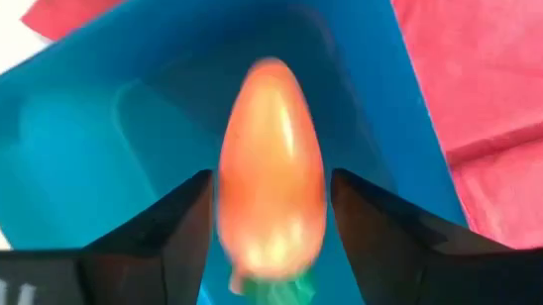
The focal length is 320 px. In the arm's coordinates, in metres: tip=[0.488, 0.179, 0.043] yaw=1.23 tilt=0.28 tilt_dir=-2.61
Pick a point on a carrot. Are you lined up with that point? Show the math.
Carrot: pixel (271, 171)
Going straight down, the gripper lands at: (276, 181)
Gap right in the picture ~ 0.000 m
Gap up in the picture ~ 0.008 m
Picture right, in the arm's axes = (cos(yaw), sin(yaw)) = (cos(1.23), sin(1.23)) = (0.334, 0.942)
Picture up, in the arm's axes = (-sin(yaw), cos(yaw)) = (-0.942, 0.334)
Move = gap right * picture right + gap up * picture up = 0.000 * (0.334, 0.942) + 0.008 * (-0.942, 0.334) = (-0.008, 0.003) m
Goal = tip + move = (0.488, 0.179) + (-0.008, 0.003) = (0.480, 0.182) m
Distance to move = sqrt((-0.008)**2 + 0.003**2) = 0.009 m
Lined up (within 0.02 m)? 0.009 < 0.02, so yes
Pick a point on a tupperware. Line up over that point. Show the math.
Tupperware: pixel (71, 137)
Going straight down, the gripper lands at: (276, 181)
Gap right in the picture ~ -0.085 m
Gap up in the picture ~ 0.010 m
Picture right, in the arm's axes = (cos(yaw), sin(yaw)) = (cos(1.23), sin(1.23)) = (0.334, 0.942)
Picture up, in the arm's axes = (-sin(yaw), cos(yaw)) = (-0.942, 0.334)
Move = gap right * picture right + gap up * picture up = -0.085 * (0.334, 0.942) + 0.010 * (-0.942, 0.334) = (-0.038, -0.077) m
Goal = tip + move = (0.488, 0.179) + (-0.038, -0.077) = (0.450, 0.102) m
Distance to move = sqrt((-0.038)**2 + (-0.077)**2) = 0.086 m
Already lined up (within 0.02 m)? 0.086 >= 0.02, so no
